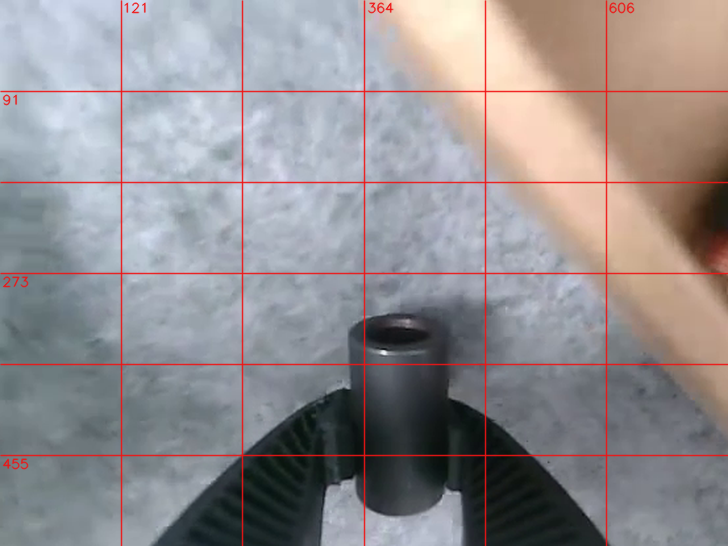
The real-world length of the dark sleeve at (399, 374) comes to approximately 4.0 cm.
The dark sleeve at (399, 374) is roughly 1.8 cm across.
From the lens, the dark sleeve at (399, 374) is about 10.3 cm away.
